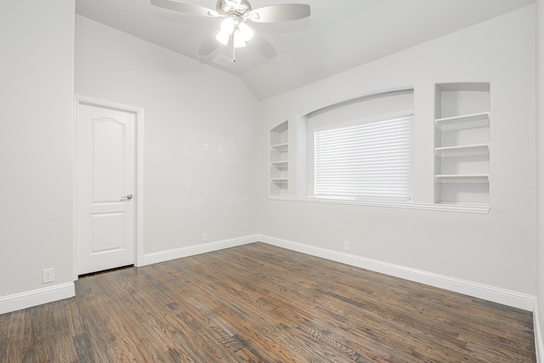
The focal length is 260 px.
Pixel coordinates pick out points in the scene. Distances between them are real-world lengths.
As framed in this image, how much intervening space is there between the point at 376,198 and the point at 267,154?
2.31 m

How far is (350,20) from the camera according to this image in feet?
10.8

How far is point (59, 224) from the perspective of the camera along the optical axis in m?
2.71

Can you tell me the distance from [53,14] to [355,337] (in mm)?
4211

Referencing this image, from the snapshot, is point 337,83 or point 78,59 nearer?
point 78,59

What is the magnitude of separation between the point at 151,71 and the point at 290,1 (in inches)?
88.7

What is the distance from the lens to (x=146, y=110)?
3877 millimetres

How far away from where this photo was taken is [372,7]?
3.04m

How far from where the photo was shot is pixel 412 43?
3217 mm

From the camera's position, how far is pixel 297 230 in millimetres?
4707

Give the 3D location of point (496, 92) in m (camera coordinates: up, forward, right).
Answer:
(0.92, 2.67, 2.33)

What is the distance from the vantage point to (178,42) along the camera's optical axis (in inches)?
152

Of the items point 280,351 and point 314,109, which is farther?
point 314,109

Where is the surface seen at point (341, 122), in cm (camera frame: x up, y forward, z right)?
(99, 438, 117)

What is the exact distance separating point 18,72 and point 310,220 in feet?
13.4

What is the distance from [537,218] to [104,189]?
4.91 meters

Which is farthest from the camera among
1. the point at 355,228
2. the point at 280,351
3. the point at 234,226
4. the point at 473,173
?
the point at 234,226

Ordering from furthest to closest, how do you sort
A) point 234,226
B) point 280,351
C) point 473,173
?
point 234,226
point 473,173
point 280,351

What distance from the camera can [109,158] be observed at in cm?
360

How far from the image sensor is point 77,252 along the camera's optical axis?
10.9ft

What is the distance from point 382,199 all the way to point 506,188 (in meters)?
1.47

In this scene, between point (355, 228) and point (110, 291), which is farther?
point (355, 228)

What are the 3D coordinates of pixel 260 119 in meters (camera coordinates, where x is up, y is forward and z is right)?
(1.32, 5.48, -0.24)
